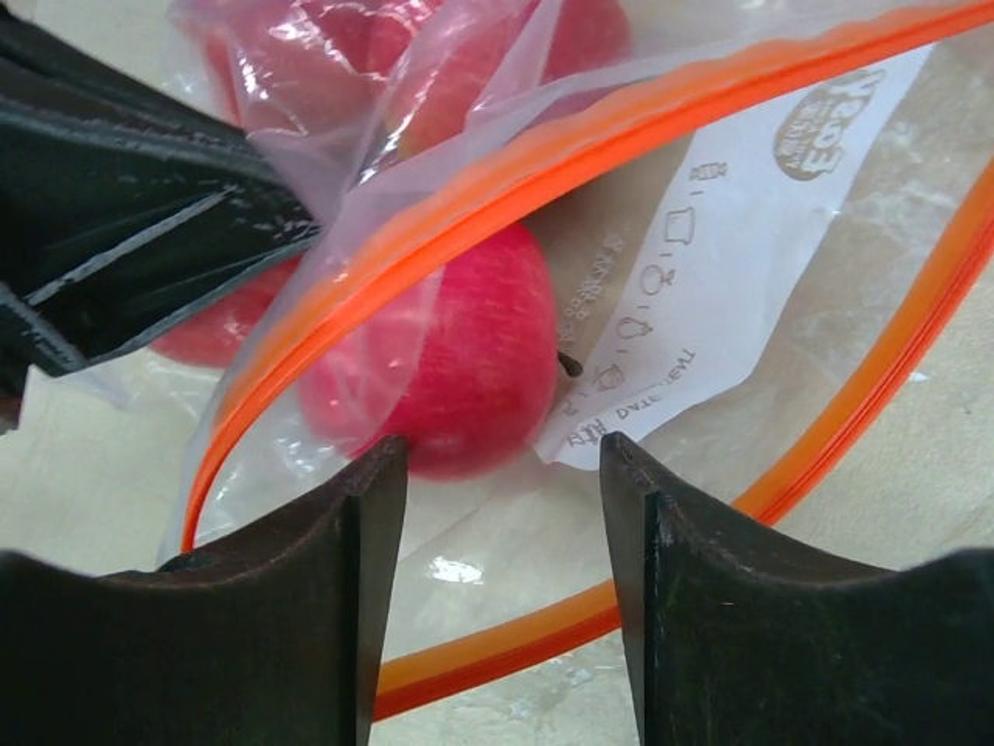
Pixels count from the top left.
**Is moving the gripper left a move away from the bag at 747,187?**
yes

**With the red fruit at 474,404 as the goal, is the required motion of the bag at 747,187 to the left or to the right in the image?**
left

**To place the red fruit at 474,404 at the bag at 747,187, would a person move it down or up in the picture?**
up

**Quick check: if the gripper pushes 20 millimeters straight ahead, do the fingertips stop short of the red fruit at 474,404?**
no

